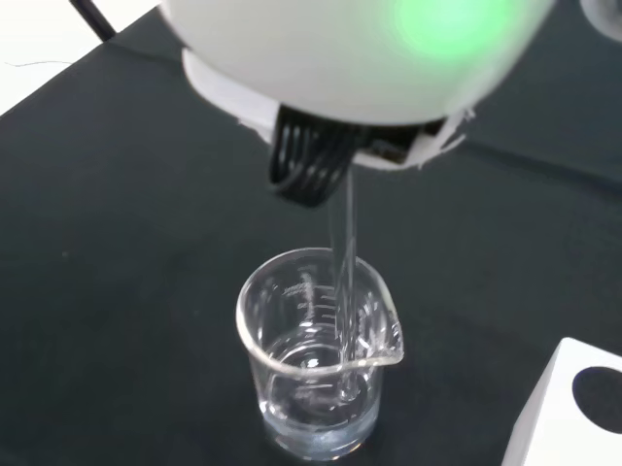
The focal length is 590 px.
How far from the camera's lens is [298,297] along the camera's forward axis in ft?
0.951

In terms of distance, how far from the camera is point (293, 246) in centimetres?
40.3

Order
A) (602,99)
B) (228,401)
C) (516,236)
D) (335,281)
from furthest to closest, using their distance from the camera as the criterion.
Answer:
(602,99)
(516,236)
(228,401)
(335,281)

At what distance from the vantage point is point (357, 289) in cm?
28.2

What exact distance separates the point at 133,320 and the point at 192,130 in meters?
0.188

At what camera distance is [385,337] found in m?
0.257

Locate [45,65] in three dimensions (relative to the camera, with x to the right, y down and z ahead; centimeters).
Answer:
(-86.8, -54.6, 193.8)

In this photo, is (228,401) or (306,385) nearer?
(306,385)

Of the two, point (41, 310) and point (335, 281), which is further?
point (41, 310)

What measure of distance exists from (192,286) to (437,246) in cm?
16.4

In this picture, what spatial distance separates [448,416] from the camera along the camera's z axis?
0.317 metres

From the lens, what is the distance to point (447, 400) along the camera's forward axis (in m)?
0.323

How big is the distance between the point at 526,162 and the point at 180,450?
316 millimetres

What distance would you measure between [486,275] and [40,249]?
0.299m

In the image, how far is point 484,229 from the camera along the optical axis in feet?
1.330

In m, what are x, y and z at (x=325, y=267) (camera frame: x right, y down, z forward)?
(0.005, 0.016, 0.277)

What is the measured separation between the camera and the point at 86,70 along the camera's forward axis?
558mm
